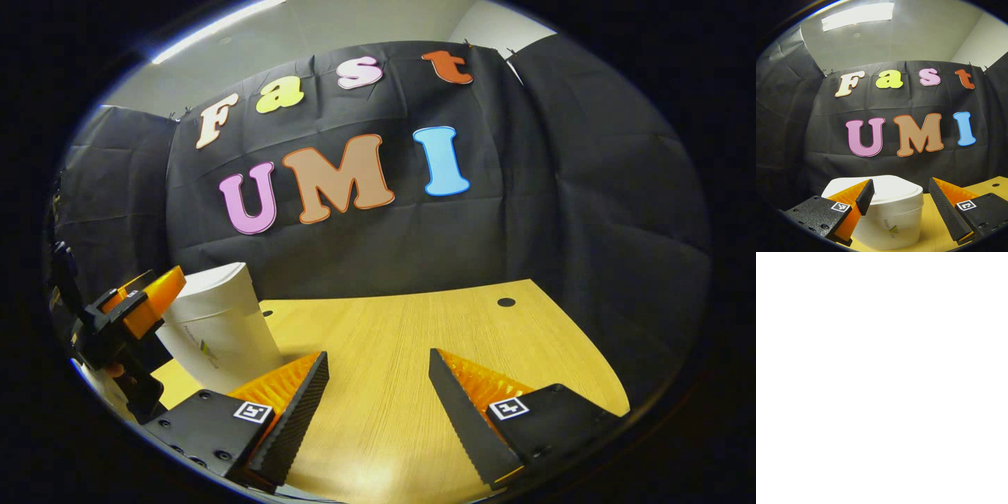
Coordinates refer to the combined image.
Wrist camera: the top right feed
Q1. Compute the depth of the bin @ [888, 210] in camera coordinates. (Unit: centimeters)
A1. ~15.9cm

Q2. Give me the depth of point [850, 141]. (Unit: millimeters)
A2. ~775mm

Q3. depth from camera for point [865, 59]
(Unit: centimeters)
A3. ~185.0cm

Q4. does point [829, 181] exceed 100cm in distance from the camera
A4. no

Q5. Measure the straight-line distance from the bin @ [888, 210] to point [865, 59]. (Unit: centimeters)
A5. ~241.7cm

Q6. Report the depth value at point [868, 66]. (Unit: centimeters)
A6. ~97.8cm

